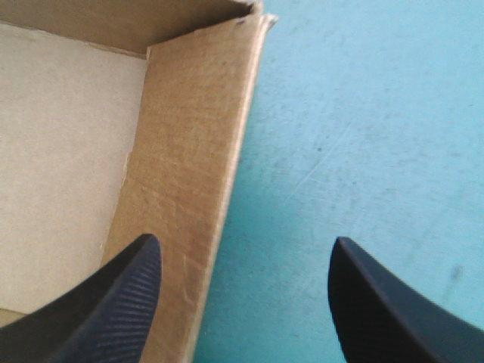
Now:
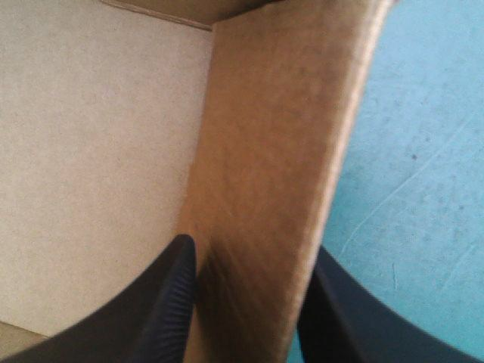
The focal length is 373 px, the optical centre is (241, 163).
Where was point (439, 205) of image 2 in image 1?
[339, 182]
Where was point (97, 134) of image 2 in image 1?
[88, 140]
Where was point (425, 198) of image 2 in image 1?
[329, 178]
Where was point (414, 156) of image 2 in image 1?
[319, 149]
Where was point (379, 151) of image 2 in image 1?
[296, 146]
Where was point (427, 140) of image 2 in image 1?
[327, 137]
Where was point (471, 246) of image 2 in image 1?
[363, 210]
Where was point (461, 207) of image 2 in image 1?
[354, 183]
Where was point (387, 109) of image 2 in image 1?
[299, 116]
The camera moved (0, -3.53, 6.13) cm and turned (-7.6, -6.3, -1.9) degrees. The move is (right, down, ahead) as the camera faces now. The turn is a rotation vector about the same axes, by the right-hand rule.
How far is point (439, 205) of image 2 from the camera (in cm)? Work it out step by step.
In image 1: (339, 182)
Lens distortion: small
With the camera's turn undone = (339, 182) rotated by (7.6, 6.3, 1.9) degrees = (385, 136)
Shift in y = 136 − 205 = -69 px
Pixels from centre = 136 − 163 = -27 px
Depth = (focal length × move down − pixels from centre × move ahead) ÷ shift = (373 × (-3.53) − (-27) × 6.13) ÷ (-69) = (-1316.69 − (-165.51)) ÷ (-69) = -1151.18 ÷ (-69) = 16.7 cm
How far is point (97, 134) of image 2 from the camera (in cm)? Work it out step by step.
In image 1: (88, 140)
Lens distortion: small
With the camera's turn undone = (88, 140) rotated by (7.6, 6.3, 1.9) degrees = (133, 87)
Shift in y = 87 − 134 = -47 px
Pixels from centre = 87 − 163 = -76 px
Depth = (focal length × move down − pixels from centre × move ahead) ÷ shift = (373 × (-3.53) − (-76) × 6.13) ÷ (-47) = (-1316.69 − (-465.88)) ÷ (-47) = -850.81 ÷ (-47) = 18.1 cm
